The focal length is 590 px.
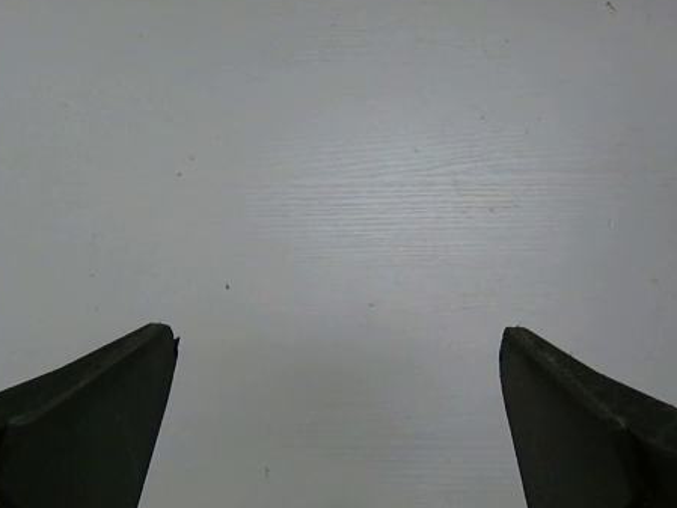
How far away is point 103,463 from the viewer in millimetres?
110

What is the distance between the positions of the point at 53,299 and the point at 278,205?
186 millimetres

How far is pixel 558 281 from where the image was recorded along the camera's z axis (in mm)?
438

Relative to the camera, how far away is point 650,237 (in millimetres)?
439

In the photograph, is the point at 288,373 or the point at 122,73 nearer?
the point at 288,373

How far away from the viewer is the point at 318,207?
17.93 inches

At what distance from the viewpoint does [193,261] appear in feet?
1.490

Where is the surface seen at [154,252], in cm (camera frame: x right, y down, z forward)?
(-14.1, -0.1, 45.7)

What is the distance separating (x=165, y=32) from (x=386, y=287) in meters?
0.272

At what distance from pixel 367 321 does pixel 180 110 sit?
0.727 feet

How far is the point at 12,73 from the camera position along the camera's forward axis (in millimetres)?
487

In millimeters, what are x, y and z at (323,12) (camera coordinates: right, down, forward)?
(-12, -193, 479)

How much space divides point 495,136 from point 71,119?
33.4cm

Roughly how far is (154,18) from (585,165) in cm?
36.2

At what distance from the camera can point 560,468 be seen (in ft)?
0.337

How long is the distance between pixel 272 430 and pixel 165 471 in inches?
3.32

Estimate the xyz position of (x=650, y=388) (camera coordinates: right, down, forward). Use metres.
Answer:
(0.229, 0.098, 0.423)

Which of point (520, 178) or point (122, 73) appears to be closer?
point (520, 178)

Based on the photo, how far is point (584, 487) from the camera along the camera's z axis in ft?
0.300

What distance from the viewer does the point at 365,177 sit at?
1.500 ft

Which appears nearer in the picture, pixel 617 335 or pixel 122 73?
pixel 617 335
